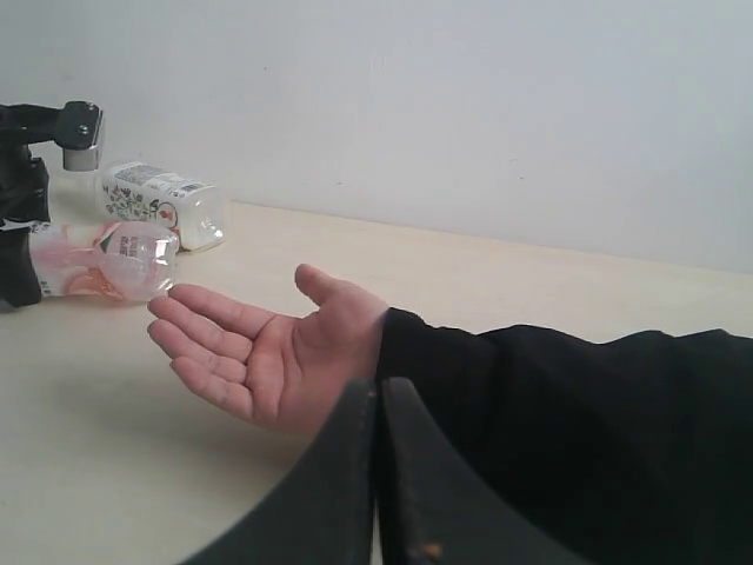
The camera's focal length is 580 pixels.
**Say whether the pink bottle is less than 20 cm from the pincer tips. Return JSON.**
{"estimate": false}

